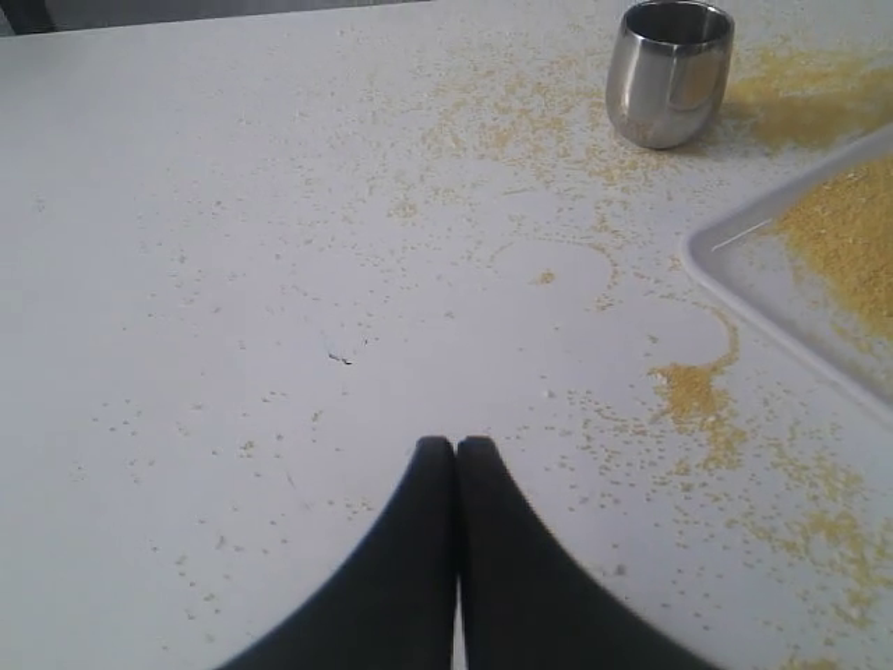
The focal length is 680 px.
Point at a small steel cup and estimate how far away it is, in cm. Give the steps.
Position in the image: (667, 76)
Endpoints: (611, 60), (724, 85)
Size in the image = sqrt((724 - 611)**2 + (85 - 60)**2) = 116 px
Actual size ~ 7.0 cm
Distance = focal length * actual size / size in the image = 680 * 7.0 / 116 = 41.0 cm
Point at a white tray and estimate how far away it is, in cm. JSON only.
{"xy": [743, 265], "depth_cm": 37.2}
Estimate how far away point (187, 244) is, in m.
0.416
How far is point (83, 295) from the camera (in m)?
0.389
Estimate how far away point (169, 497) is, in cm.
29.4
